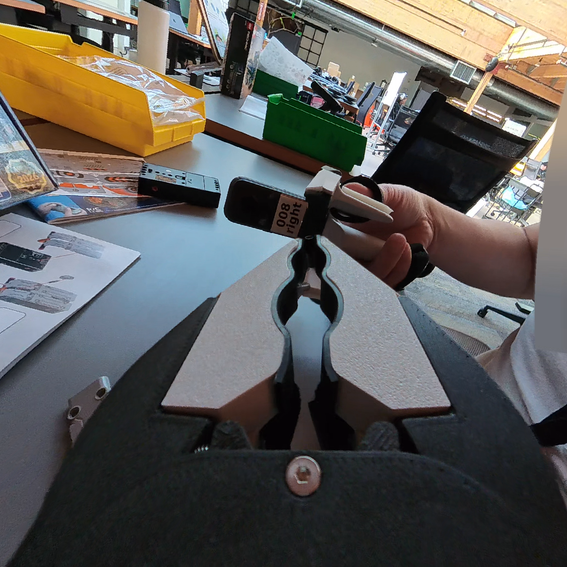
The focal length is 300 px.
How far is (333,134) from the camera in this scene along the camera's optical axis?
0.76 metres

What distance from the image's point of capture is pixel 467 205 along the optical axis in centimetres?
108.2

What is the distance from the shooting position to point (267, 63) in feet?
4.71

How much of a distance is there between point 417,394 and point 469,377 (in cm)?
1.4

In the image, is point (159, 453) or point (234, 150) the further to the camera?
point (234, 150)

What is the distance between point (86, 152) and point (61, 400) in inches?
16.31

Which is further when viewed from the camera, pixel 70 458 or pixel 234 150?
pixel 234 150

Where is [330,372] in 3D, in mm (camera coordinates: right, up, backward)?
(12, -21, -72)

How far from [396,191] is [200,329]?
219mm

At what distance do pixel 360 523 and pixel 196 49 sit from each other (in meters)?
5.25

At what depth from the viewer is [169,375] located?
0.08m

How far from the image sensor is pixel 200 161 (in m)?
0.58

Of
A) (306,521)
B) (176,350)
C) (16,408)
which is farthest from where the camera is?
(16,408)

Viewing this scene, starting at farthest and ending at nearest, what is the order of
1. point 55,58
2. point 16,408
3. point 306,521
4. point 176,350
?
point 55,58, point 16,408, point 176,350, point 306,521

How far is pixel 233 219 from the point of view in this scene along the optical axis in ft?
0.97

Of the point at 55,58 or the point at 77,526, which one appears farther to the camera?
the point at 55,58

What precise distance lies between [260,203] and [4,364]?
213 mm

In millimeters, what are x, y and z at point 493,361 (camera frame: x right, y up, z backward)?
(228, -83, -306)

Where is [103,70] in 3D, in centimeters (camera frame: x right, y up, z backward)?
(-31.9, 38.7, -55.4)

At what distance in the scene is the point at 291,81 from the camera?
1500 millimetres

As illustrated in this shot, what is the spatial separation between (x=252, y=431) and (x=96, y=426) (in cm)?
3.4

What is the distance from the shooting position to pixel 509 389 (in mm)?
262

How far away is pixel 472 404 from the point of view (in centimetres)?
6.2
